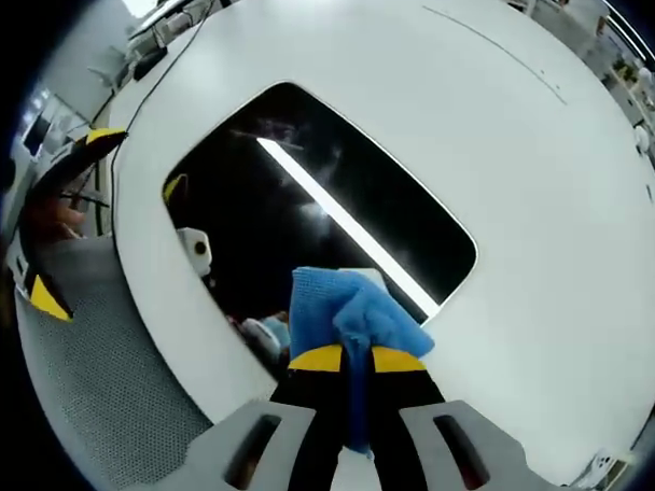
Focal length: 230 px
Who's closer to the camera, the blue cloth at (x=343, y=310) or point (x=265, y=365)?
blue cloth at (x=343, y=310)

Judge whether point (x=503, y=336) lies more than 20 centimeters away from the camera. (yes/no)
no

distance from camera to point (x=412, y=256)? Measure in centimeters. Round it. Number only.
13

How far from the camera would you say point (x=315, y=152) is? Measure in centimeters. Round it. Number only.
15

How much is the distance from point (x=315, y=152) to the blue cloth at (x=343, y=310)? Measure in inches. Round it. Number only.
4

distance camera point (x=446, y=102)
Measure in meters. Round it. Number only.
0.16

